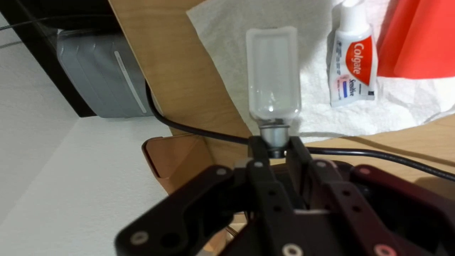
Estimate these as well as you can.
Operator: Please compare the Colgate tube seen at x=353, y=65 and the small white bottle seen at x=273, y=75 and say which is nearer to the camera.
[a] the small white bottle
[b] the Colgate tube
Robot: a
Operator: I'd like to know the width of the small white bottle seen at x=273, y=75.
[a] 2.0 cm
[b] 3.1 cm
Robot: b
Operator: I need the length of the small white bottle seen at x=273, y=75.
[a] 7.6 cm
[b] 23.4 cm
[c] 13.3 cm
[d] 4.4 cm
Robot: a
